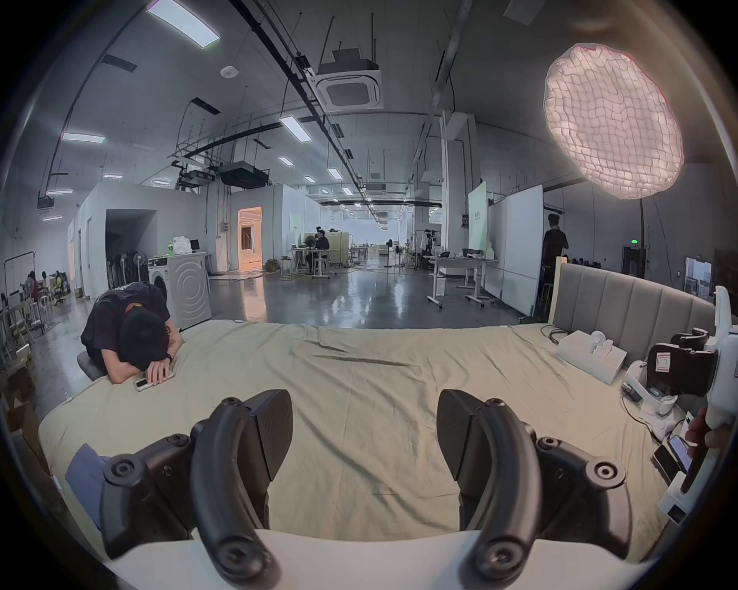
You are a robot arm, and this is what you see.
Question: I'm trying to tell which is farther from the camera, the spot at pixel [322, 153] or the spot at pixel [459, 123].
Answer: the spot at pixel [322, 153]

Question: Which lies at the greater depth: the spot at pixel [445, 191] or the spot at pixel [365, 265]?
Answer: The spot at pixel [365, 265] is further away.

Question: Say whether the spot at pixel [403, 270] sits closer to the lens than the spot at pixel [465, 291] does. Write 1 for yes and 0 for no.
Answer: 0

